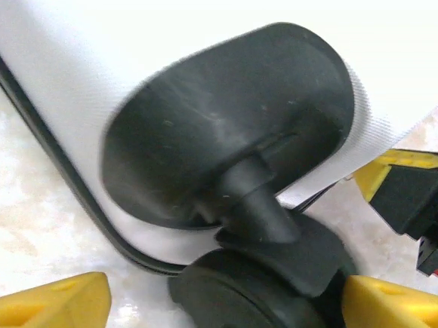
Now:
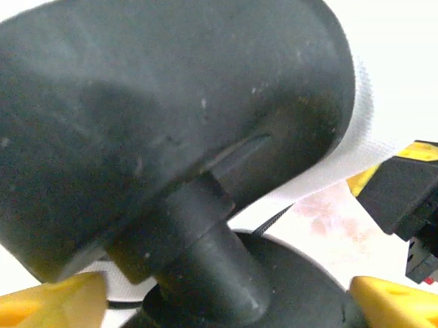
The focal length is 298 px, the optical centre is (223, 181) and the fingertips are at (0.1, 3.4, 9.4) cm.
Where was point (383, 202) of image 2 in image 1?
[393, 206]
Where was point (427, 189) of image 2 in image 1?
[430, 192]
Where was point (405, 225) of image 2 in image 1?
[414, 225]
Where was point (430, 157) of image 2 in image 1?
[431, 165]
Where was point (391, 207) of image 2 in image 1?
[401, 210]
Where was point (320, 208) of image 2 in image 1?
[342, 213]
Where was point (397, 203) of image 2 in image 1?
[405, 206]
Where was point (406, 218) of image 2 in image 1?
[414, 218]
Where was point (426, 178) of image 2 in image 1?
[428, 183]
